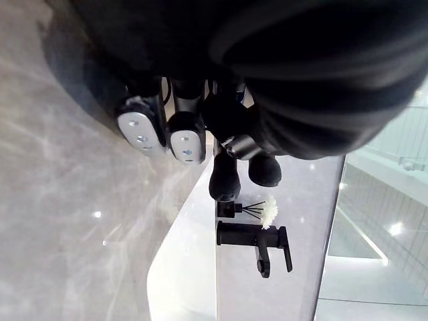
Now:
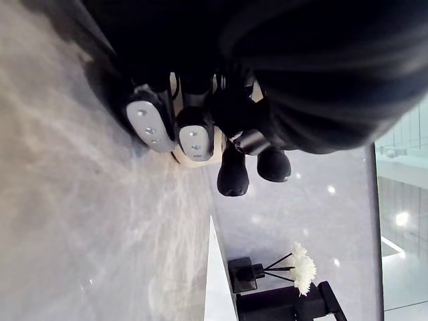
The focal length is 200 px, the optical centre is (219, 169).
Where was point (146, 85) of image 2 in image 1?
moved
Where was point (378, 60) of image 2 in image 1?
on the gripper
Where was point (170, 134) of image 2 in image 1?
on the gripper
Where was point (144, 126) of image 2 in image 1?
moved
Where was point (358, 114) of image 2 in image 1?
on the gripper
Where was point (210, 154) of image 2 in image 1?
on the gripper
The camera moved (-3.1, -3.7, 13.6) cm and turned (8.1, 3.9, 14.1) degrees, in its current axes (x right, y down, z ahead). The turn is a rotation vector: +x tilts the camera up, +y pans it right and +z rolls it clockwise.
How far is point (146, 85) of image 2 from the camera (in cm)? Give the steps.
Match in image 1: it moved, so can't triangulate
Depth ≈ 7.7 cm
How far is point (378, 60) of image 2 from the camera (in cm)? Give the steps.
Match in image 1: it moves with the camera, so can't triangulate
Depth ≈ 4.3 cm
